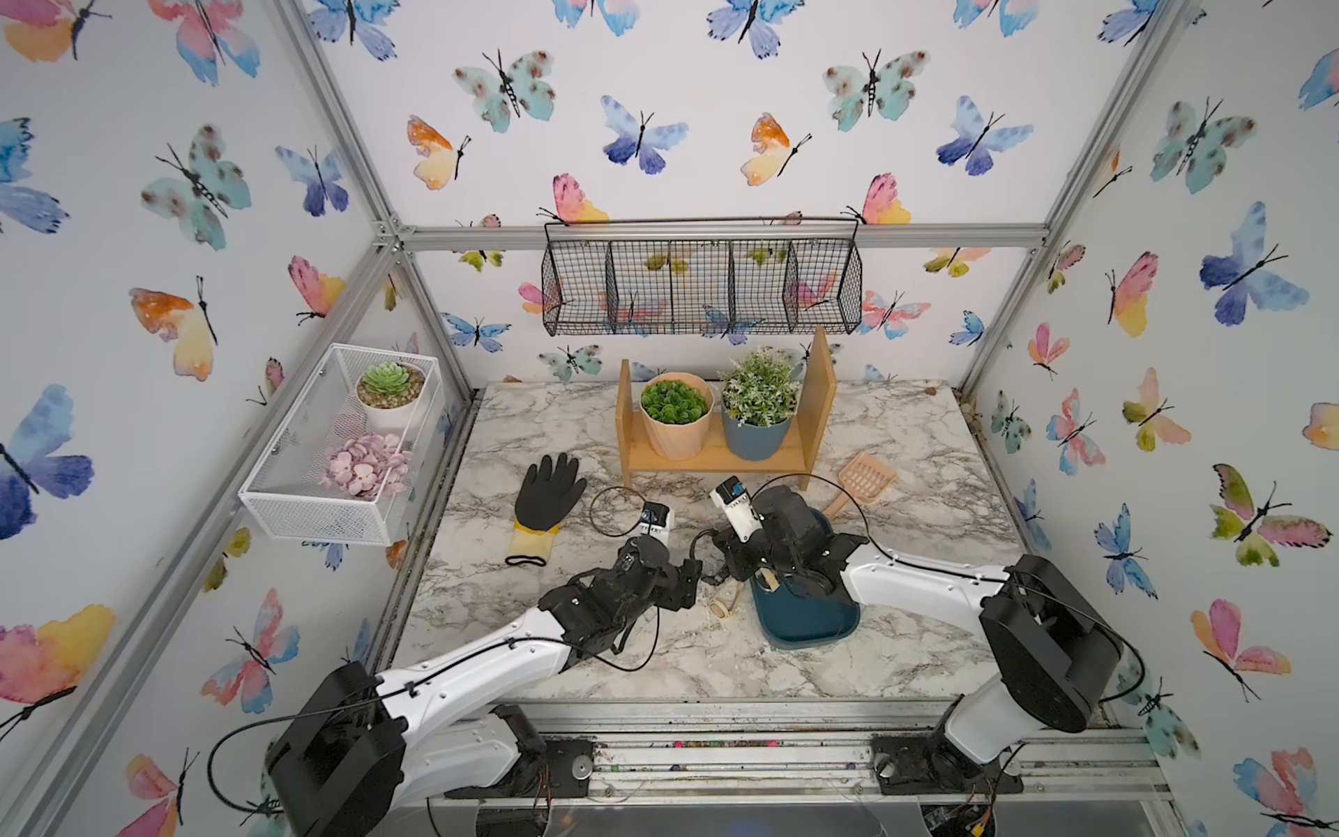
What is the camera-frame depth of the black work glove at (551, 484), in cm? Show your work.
Opposite edges: (519, 492), (583, 477)
True size: about 12.8 cm
Size in pixels = sqrt((583 - 519)^2 + (492 - 477)^2) = 66 px
Focal length: about 530 px
Distance from the camera = focal length * true size / size in pixels = 530 * 12.8 / 66 = 102.8 cm
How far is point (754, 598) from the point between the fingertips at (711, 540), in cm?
11.6
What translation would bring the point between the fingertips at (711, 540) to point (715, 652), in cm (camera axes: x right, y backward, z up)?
0.5, 1.2, -18.2
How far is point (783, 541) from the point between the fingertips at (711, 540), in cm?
20.0
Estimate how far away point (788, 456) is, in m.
1.021
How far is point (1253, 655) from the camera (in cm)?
62.3
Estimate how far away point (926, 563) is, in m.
0.562
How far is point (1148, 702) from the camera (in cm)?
77.3
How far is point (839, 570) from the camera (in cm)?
62.8
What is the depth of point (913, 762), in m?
0.750
